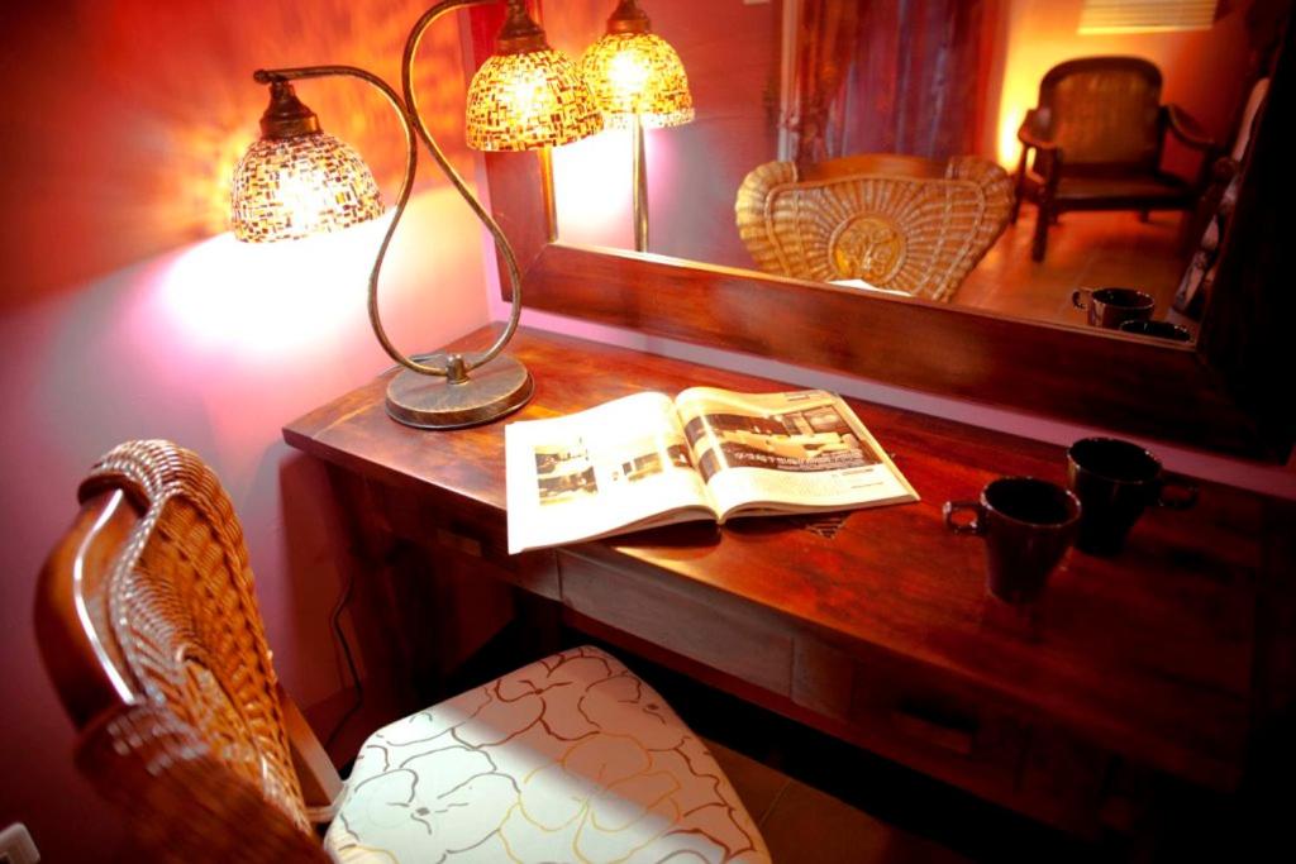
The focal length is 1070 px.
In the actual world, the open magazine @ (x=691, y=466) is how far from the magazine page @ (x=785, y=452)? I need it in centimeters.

~10.2cm

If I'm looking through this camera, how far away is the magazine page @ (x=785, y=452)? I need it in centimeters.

~110.2cm

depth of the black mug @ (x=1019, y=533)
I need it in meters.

~0.867m

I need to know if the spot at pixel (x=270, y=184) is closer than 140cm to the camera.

Yes

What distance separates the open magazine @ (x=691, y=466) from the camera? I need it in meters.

~1.073m

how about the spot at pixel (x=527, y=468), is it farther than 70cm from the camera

Yes

